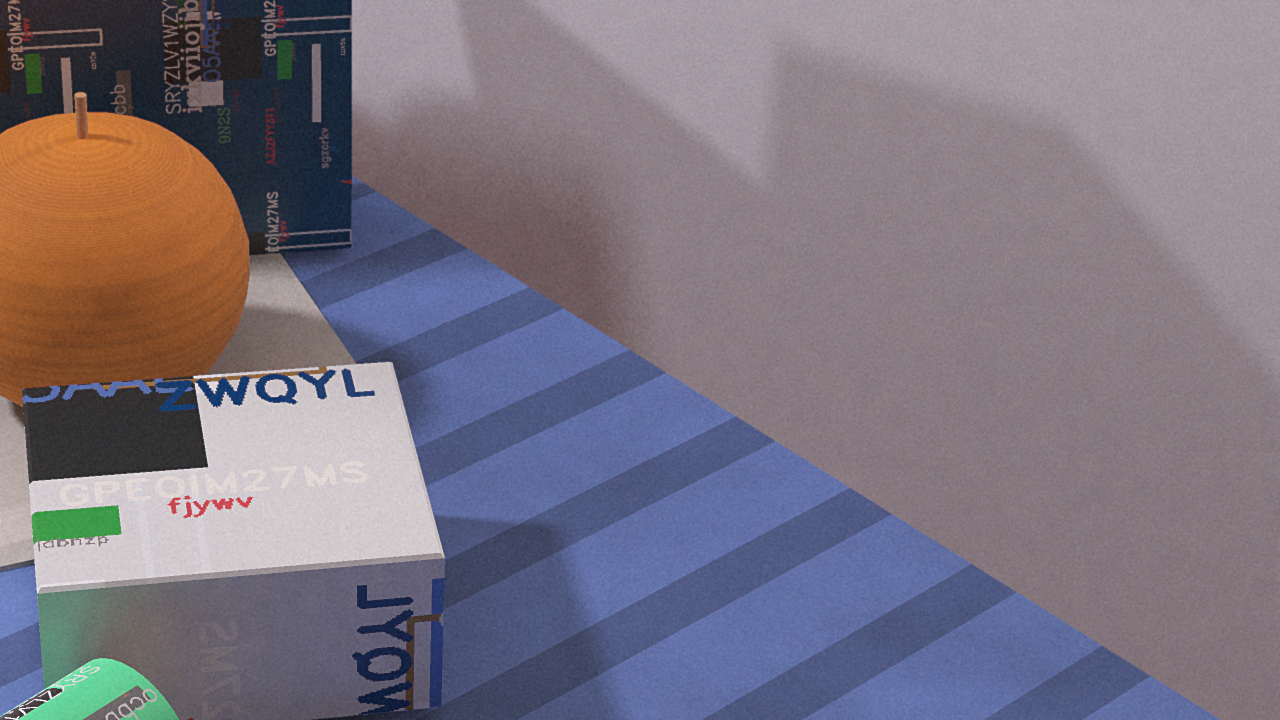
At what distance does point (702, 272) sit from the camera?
1130 millimetres

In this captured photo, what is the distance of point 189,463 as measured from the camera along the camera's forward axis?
0.569m

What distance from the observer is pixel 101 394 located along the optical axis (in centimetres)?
58.7

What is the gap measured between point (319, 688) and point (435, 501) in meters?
0.080

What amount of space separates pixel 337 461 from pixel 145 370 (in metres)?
0.069

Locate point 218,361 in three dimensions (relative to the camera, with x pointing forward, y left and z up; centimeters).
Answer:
(67.0, 9.9, 0.0)

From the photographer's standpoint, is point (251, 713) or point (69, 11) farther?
point (69, 11)

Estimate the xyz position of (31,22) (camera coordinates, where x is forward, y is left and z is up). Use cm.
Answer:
(66.2, 14.1, 7.8)

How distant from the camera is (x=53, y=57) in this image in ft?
2.192

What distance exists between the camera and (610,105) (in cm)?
113.7

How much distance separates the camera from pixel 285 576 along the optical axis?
1.780ft

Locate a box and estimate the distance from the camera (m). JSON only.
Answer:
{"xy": [239, 541], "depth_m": 0.548}

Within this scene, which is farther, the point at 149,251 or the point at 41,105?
the point at 41,105

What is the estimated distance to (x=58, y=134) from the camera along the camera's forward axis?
623 mm

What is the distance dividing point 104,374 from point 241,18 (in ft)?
0.341

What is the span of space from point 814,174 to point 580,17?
13.1cm

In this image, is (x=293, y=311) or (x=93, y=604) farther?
(x=293, y=311)

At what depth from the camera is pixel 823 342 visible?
1091mm
